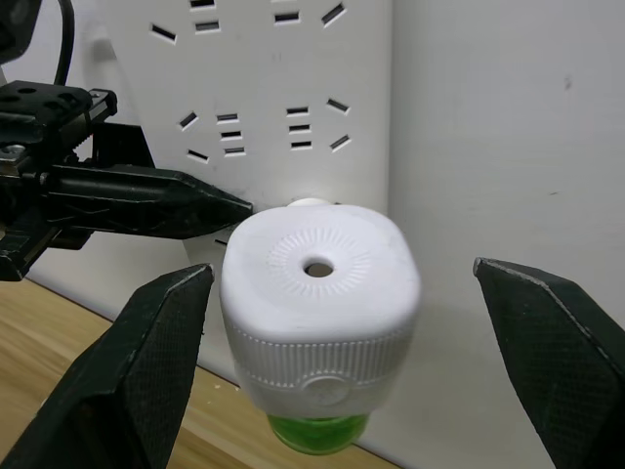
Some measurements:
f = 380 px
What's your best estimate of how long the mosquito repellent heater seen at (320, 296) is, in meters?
0.08 m.
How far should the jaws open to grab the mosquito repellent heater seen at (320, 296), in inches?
2 in.
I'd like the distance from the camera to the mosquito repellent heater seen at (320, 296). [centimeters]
9 cm.
